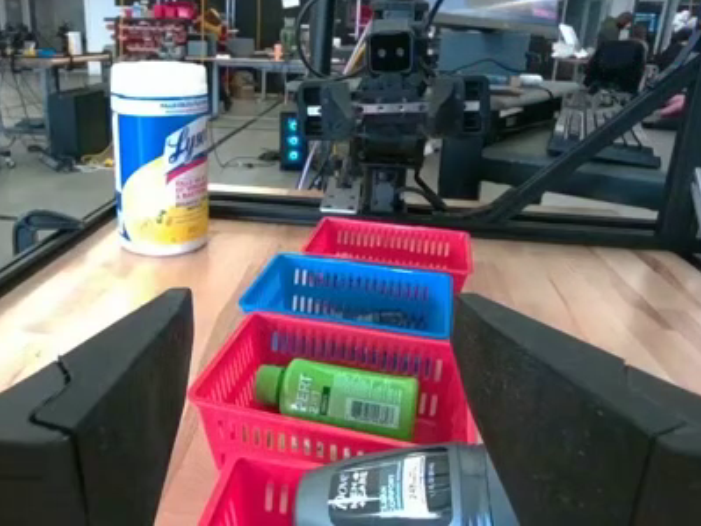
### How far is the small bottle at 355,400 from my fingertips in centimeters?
24.7 cm.

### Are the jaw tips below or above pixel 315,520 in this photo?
Above.

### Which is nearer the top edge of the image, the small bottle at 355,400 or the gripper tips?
The gripper tips.

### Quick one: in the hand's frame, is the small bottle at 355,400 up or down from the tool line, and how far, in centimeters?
Down by 16.3 cm.

